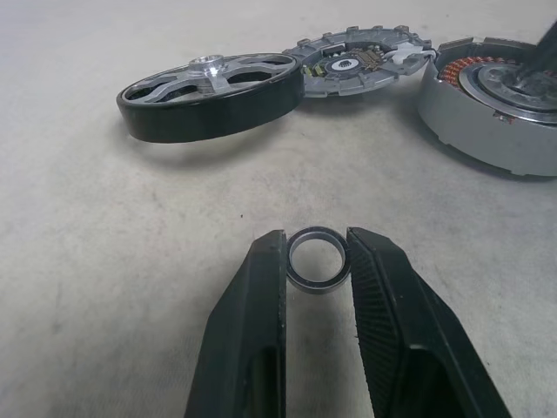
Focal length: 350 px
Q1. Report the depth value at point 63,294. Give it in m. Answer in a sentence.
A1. Point 63,294 is at a depth of 0.118 m.

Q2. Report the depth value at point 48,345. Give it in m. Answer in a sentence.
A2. Point 48,345 is at a depth of 0.107 m.

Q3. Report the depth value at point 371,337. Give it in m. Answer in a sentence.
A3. Point 371,337 is at a depth of 0.074 m.

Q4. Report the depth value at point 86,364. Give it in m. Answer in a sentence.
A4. Point 86,364 is at a depth of 0.103 m.

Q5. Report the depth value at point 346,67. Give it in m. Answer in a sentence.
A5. Point 346,67 is at a depth of 0.191 m.

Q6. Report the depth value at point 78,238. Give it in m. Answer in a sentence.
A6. Point 78,238 is at a depth of 0.135 m.

